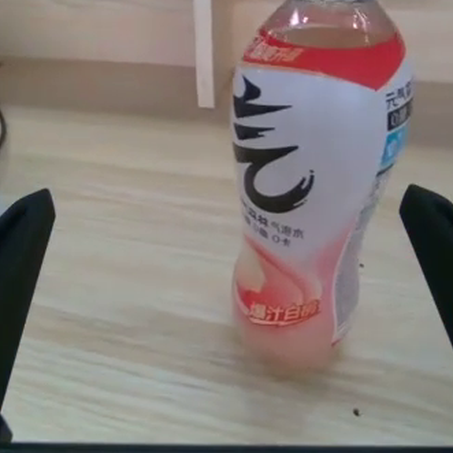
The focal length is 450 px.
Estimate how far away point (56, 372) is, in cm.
25.9
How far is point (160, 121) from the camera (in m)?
0.452
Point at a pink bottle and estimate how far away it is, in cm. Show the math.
Location: (316, 178)
Opposite edges: (237, 171), (389, 171)
Size in pixels = 389 − 237 = 152 px
Physical size ≈ 5.5 cm
Distance = focal length × physical size ÷ size in pixels = 450 × 5.5 ÷ 152 = 16.3 cm
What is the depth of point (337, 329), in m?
0.224
